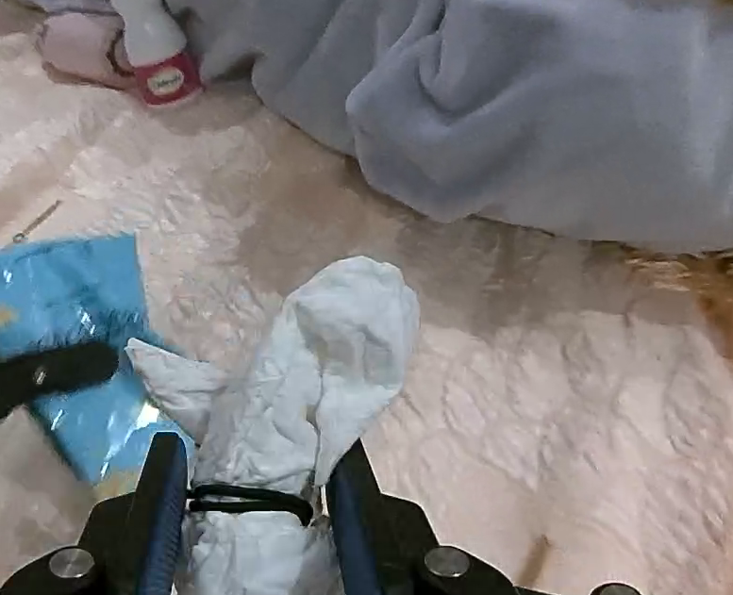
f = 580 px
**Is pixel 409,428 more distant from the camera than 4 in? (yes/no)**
Yes.

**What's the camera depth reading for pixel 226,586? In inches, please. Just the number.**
3.5

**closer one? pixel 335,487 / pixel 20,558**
pixel 335,487

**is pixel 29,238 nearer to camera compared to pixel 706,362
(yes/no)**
No.

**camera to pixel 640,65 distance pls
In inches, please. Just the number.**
7.5

